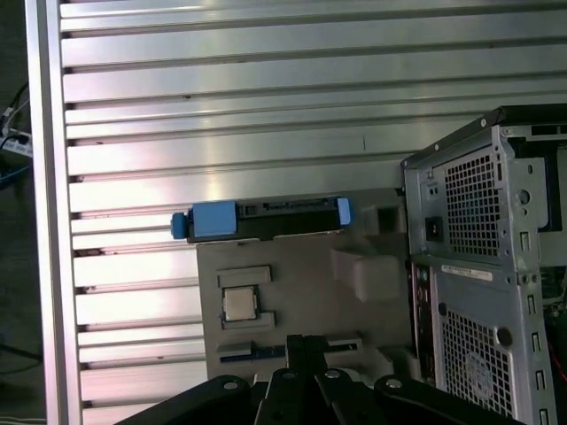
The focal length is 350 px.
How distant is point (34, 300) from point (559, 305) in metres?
1.373

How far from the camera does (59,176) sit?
0.375 metres

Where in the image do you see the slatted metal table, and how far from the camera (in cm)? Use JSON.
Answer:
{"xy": [267, 106], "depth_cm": 38.5}

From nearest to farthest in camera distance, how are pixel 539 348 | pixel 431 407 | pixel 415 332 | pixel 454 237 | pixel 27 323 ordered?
pixel 431 407 < pixel 539 348 < pixel 454 237 < pixel 415 332 < pixel 27 323

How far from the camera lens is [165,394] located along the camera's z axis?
36.9 centimetres

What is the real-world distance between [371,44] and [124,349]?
1.403ft

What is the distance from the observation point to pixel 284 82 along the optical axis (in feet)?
1.267

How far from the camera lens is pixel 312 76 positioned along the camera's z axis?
1.270 ft

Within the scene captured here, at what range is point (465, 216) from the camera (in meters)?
0.287

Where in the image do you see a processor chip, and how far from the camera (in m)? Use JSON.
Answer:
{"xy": [238, 304], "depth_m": 0.357}

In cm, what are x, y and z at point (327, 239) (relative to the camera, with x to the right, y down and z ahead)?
(4.8, 2.4, 37.2)

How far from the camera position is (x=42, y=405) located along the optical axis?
114.3 cm

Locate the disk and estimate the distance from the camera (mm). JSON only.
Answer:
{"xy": [267, 215], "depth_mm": 224}

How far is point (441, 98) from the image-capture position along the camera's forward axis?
1.282 ft

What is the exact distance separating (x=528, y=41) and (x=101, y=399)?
2.024 ft

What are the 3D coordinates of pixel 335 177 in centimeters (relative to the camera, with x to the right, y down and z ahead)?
(5.8, -4.2, 38.2)

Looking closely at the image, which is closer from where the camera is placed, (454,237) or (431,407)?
(431,407)

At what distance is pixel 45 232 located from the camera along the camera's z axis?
37.2 cm

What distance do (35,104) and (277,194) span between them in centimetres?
27.9

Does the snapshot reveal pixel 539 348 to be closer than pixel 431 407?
No
